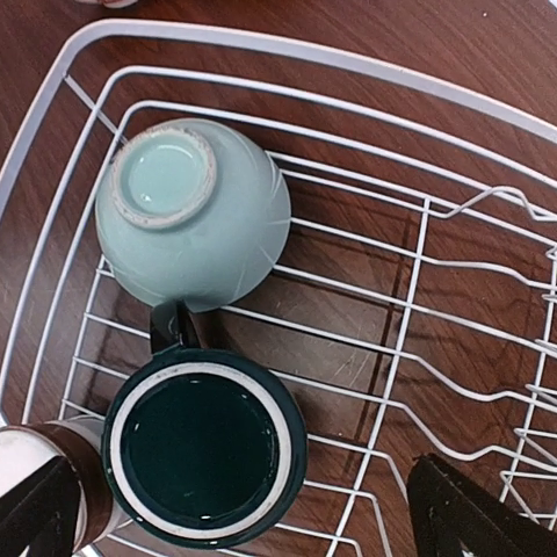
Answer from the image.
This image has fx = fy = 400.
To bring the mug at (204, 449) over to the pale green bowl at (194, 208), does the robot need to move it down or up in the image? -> up
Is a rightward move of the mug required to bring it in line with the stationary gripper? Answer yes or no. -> yes
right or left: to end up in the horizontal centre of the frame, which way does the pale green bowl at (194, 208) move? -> right
